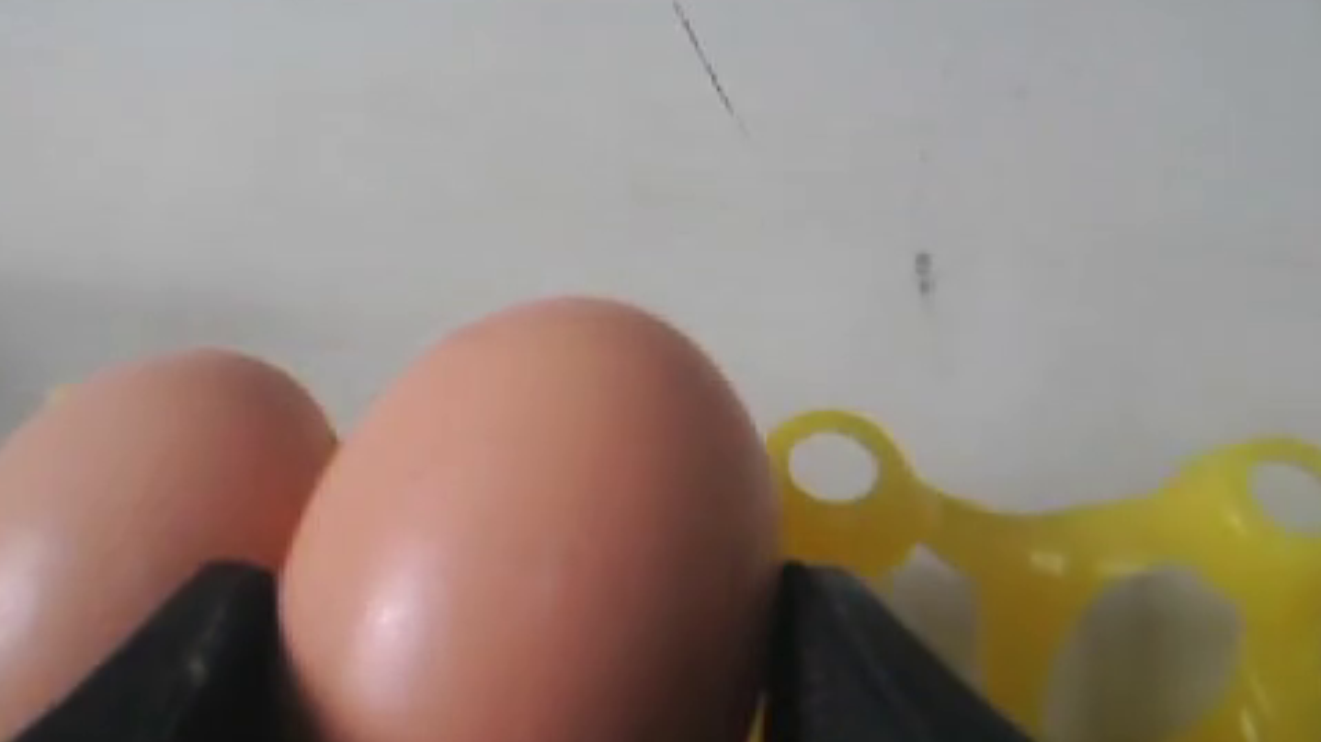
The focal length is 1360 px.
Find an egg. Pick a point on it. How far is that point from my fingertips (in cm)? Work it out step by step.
Where the fingertips would meet: at (530, 660), depth ≈ 12.0 cm
Egg: at (530, 569), depth ≈ 10.0 cm
Ahead = object depth - fingertip depth = 10.0 - 12.0 = -2.0 cm
Right of the fingertips ≈ 0.0 cm
Down from the fingertips ≈ -1.2 cm
Straight-line distance = √(ahead² + right² + down²) = √((-2.0)² + 0.0² + (-1.2)²) = 2.3 cm
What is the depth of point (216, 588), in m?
0.108
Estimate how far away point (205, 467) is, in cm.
13.0
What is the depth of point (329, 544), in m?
0.108
